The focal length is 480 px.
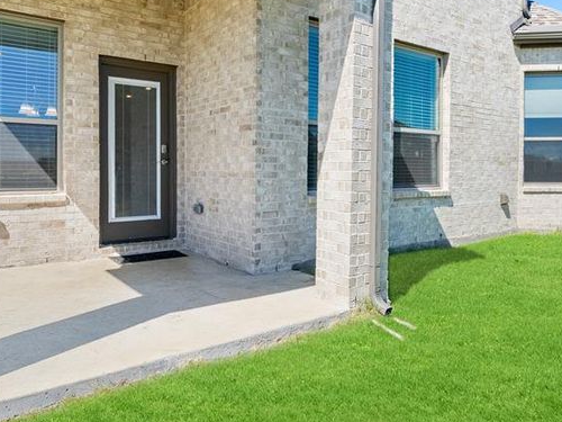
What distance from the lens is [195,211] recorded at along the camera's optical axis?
6.16 m

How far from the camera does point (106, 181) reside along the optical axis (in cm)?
590

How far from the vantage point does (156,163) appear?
20.6ft

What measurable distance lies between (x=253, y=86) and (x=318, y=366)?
3103 mm

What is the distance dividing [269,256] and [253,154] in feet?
3.66

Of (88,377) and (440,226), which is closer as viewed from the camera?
(88,377)

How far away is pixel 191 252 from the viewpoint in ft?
20.5

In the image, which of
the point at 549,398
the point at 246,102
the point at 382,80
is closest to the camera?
the point at 549,398

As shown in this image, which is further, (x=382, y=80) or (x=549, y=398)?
(x=382, y=80)

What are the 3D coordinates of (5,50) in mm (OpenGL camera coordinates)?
(-2997, 1768, -5294)

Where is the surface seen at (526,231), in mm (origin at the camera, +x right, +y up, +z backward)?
(4387, -349, -8292)

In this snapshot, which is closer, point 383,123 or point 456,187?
point 383,123

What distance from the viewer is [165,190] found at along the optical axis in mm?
6371

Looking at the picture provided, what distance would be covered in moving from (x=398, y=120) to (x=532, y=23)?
3845 mm

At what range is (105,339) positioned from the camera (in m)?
3.31

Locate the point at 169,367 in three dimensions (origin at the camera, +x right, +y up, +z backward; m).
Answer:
(-0.67, -0.93, -3.02)

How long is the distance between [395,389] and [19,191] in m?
4.59

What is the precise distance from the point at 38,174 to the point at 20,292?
164cm

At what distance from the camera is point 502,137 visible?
788 centimetres

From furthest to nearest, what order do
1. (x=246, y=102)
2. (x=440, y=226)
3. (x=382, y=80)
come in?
(x=440, y=226), (x=246, y=102), (x=382, y=80)

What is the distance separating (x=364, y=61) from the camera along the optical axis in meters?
3.80

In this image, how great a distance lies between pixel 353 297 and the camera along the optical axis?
3.92m

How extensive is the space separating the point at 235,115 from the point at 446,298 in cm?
295
